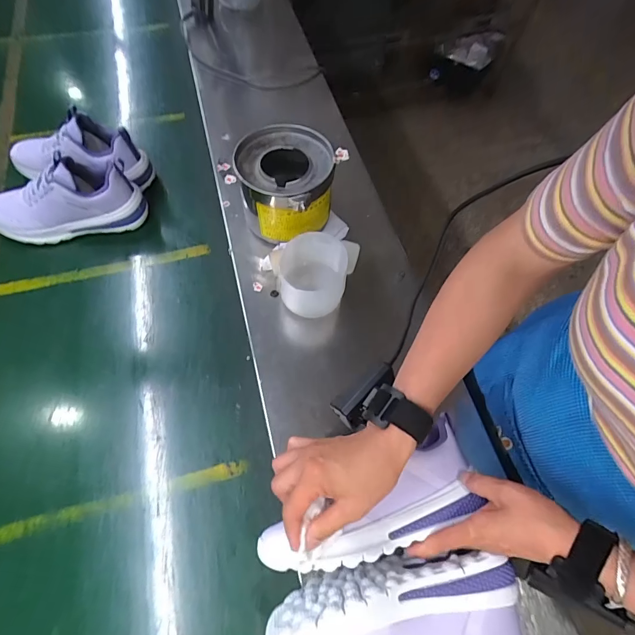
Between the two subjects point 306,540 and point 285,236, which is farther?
point 285,236

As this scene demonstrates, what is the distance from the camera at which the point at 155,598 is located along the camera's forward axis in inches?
16.16

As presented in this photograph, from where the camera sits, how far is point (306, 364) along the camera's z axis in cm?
50.5

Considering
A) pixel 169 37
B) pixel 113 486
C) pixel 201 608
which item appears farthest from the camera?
pixel 169 37

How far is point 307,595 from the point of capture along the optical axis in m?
0.36

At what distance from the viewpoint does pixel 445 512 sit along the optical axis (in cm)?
36.6

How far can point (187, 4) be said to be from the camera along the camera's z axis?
0.86 meters

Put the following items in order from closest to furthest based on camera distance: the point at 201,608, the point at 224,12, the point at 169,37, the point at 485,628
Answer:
the point at 485,628 < the point at 201,608 < the point at 169,37 < the point at 224,12

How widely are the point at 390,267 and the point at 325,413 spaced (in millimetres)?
256

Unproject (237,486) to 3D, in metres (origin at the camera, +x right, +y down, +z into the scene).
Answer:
(-0.099, 0.209, 0.464)

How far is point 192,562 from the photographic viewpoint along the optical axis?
0.43 m

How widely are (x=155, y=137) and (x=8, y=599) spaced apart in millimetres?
761

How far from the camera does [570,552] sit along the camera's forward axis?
0.30 metres

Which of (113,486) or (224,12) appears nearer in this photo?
(113,486)

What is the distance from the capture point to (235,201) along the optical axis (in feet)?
2.02

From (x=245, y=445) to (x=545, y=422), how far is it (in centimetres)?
35.7

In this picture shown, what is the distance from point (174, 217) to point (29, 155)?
0.24 m

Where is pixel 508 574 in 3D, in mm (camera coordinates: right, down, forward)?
(177, 237, 348)

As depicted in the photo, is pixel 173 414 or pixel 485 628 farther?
pixel 173 414

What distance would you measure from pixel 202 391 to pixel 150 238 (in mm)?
342

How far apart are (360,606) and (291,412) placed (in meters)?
0.22

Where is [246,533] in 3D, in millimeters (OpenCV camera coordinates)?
(-84, 255, 444)

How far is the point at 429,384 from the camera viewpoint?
0.33m
